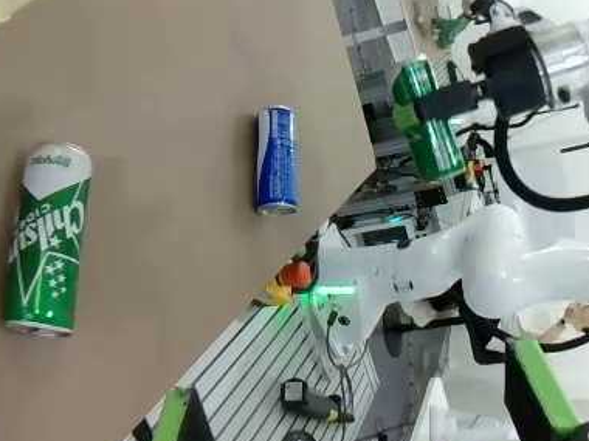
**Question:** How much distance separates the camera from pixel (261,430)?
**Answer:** approx. 84 centimetres

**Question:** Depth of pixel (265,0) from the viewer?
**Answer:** approx. 81 centimetres

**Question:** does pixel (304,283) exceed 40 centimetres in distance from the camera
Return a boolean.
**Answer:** true

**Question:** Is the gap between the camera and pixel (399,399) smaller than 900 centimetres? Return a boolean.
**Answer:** true

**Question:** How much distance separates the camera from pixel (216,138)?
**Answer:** approx. 65 centimetres

